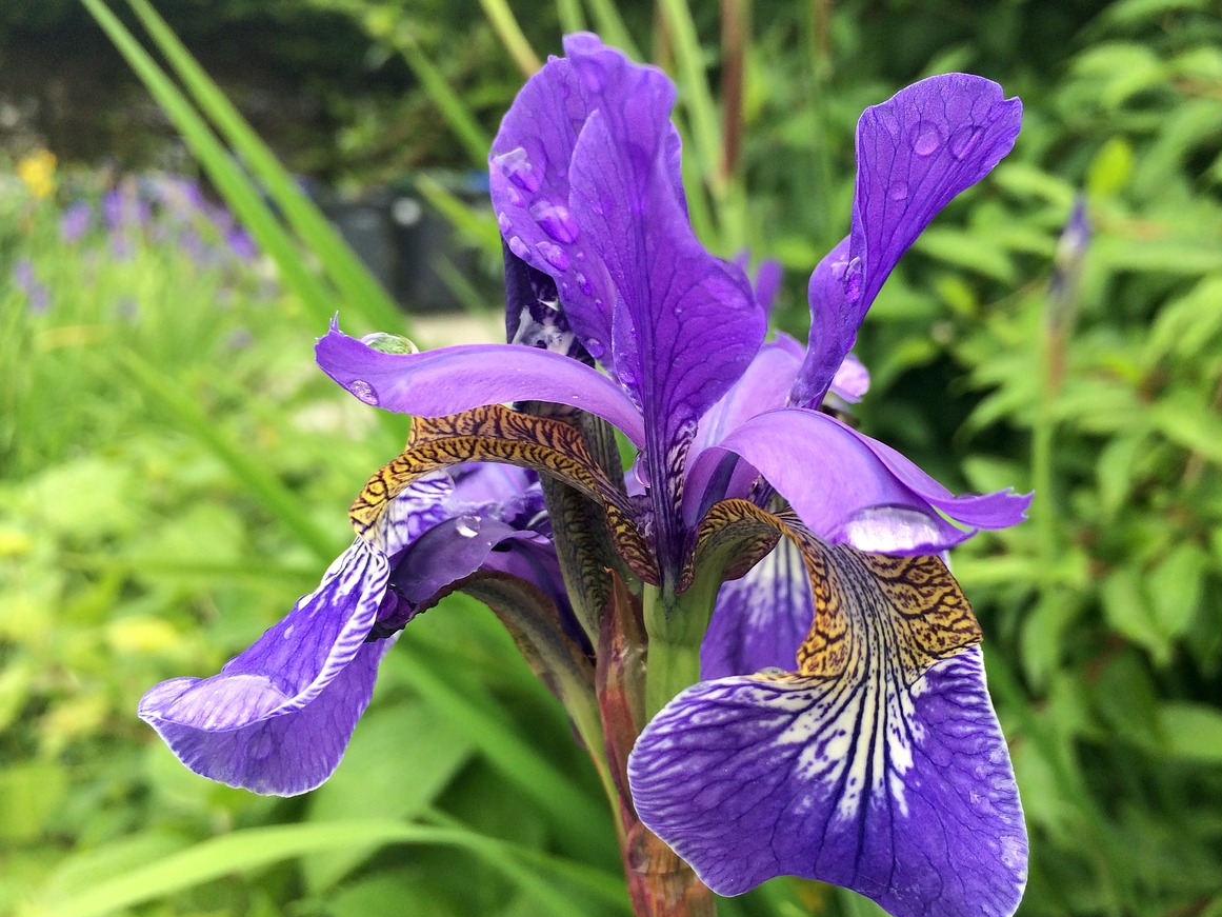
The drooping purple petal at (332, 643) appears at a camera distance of 5 in.
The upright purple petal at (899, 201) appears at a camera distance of 5 in.
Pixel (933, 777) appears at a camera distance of 4 in.
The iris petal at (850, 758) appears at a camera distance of 5 in.
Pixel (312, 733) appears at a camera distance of 5 in.
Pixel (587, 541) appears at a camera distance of 5 in.
